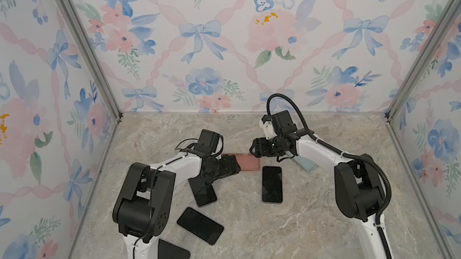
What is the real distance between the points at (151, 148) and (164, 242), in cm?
38.3
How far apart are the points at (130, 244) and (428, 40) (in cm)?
111.5
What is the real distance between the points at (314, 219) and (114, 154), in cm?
77.5
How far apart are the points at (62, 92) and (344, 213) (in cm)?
88.8
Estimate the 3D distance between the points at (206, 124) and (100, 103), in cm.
43.0
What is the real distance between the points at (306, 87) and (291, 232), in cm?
58.5
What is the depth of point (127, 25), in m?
0.960
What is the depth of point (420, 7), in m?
0.913
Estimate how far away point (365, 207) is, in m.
0.638
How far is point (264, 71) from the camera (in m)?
1.105
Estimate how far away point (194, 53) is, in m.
1.047
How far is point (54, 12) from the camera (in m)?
0.862
